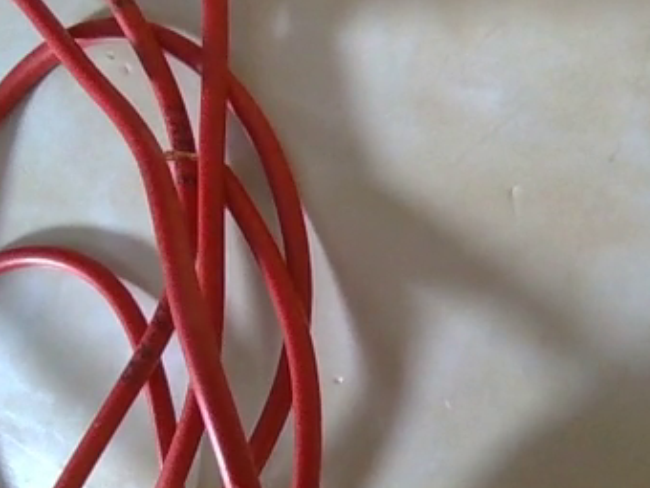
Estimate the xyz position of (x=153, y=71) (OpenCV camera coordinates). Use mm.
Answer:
(-22, -22, 107)

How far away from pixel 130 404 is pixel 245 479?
3.0 centimetres

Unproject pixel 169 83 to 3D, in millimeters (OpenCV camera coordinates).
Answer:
(-20, -21, 106)

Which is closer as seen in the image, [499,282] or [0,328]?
[499,282]

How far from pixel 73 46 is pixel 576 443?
0.284ft

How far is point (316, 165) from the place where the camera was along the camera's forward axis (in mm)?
99

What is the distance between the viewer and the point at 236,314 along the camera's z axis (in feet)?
0.342

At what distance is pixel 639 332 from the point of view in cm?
8.0

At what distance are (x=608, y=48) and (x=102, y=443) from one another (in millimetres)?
84

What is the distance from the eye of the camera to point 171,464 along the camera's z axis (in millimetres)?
103

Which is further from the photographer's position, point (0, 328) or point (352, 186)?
point (0, 328)

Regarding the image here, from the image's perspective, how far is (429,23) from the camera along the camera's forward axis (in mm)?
92

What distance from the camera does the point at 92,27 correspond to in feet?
0.381

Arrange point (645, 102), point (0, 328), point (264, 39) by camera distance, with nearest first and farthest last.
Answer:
1. point (645, 102)
2. point (264, 39)
3. point (0, 328)

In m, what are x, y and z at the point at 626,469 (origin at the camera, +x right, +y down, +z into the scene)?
(0.034, 0.025, 0.079)

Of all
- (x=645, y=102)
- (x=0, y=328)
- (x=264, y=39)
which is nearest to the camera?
(x=645, y=102)

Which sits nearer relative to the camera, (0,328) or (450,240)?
(450,240)

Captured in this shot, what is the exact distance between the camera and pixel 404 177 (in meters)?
0.093

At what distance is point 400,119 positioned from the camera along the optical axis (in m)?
0.094

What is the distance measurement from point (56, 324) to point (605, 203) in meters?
0.083

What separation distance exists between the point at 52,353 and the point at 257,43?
0.185ft

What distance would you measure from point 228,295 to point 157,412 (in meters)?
0.020

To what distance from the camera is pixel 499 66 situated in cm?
8.8
